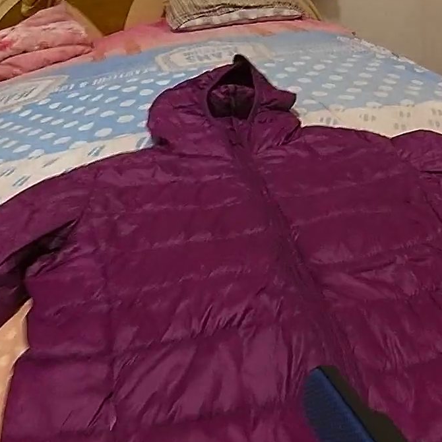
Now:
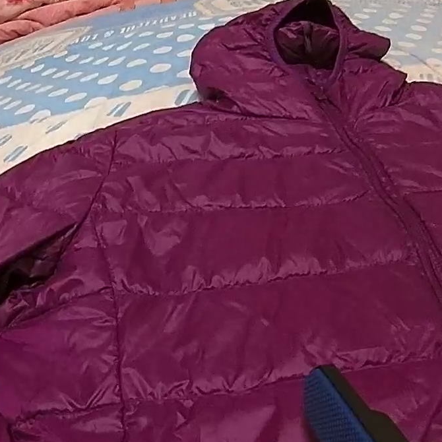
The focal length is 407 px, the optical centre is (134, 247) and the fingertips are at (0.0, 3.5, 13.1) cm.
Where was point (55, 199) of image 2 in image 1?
[63, 204]
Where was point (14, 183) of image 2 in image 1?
[32, 197]
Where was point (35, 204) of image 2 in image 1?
[49, 207]
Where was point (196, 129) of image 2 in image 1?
[148, 165]
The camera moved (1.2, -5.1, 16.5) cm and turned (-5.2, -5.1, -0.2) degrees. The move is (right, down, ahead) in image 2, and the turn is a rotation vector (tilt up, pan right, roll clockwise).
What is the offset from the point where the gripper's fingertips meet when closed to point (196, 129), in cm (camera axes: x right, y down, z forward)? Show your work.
Match in image 1: (148, 165)
Lens distortion: too large to triangulate
Estimated depth ≈ 29.4 cm
Right of the camera ≈ 4.6 cm
Down from the camera ≈ -8.9 cm
From the fingertips = (right, down, depth) - fingertips = (4.6, -8.9, 29.4) - (0.0, 3.5, 13.1) = (4.6, -12.4, 16.3) cm
Between the fingers? no
